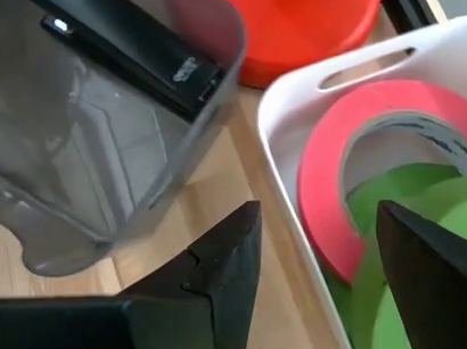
To slide the pink tape roll at (379, 100) away from the black stapler at (93, 19), which way should I push it, right or left, from the camera's view?
right

Moving rightward in the image from the pink tape roll at (379, 100), is the gripper heading toward or away from the black stapler at (93, 19)?
away from

